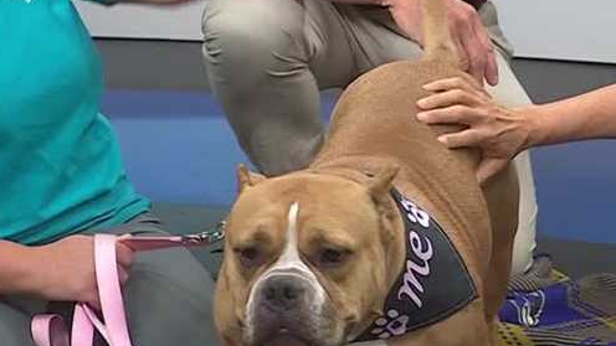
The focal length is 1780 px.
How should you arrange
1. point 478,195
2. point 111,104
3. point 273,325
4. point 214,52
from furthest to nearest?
point 111,104 > point 214,52 > point 478,195 > point 273,325

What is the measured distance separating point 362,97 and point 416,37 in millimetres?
331

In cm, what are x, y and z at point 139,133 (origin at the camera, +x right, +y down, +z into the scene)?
(-41, -10, 439)

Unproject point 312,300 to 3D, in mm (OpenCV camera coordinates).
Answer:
(5, 148, 2066)

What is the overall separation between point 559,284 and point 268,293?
1311 mm

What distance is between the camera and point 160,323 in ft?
8.37

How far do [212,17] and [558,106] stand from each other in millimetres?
805

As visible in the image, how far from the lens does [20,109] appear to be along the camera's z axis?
7.96 ft

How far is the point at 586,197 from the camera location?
3.92m

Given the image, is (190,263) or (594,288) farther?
(594,288)

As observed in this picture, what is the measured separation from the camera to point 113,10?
5.26 m

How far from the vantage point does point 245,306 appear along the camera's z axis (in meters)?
2.13

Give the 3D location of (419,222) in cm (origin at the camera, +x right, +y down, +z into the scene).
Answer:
(14, 6, 223)

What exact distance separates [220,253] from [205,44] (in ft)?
1.24

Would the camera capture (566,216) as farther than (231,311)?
Yes

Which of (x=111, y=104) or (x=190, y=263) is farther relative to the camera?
(x=111, y=104)

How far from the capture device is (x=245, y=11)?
9.97 ft

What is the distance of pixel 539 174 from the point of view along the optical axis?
4.07 metres

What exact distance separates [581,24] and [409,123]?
8.44 ft

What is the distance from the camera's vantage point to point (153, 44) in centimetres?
528

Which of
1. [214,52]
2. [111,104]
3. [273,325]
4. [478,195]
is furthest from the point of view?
[111,104]

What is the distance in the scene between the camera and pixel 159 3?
8.43 ft

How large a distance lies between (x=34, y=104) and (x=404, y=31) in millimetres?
732
